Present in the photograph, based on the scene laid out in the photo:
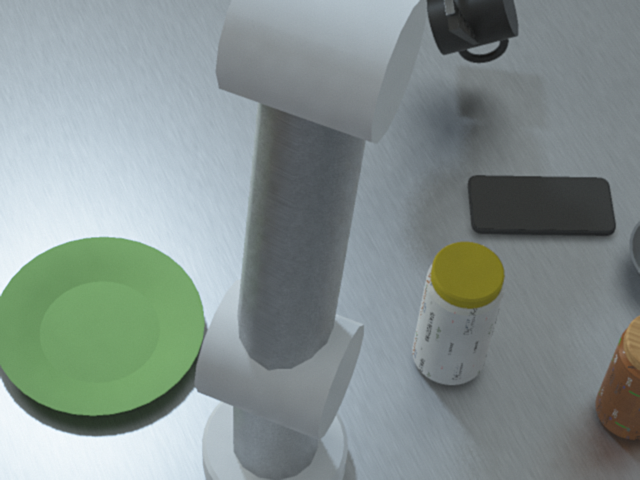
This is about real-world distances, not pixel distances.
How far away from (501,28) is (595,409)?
0.409 meters

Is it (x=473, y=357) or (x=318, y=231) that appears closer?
(x=318, y=231)

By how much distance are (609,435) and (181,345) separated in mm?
414

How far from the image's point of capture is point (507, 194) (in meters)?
1.581

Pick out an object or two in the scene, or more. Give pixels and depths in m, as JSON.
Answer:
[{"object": "plate", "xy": [99, 325], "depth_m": 1.468}, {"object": "mug", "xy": [481, 22], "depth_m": 1.575}]

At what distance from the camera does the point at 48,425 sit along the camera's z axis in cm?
140.7

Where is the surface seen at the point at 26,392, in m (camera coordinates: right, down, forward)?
(-0.271, 0.141, 1.403)

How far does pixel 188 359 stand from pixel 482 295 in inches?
11.47

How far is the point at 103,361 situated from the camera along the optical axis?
1.445 metres

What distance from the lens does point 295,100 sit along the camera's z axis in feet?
3.200

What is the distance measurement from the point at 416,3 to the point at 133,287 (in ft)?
2.017

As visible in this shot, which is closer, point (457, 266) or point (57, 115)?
point (457, 266)

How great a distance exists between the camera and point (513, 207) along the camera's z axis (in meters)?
1.572

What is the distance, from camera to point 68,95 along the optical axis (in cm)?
163.8

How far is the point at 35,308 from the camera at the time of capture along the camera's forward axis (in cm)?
147.0

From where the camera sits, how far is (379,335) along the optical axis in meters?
1.483

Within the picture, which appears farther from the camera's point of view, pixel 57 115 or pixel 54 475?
pixel 57 115

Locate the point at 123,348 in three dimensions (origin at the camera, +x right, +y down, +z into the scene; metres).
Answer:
(-0.188, 0.104, 1.454)
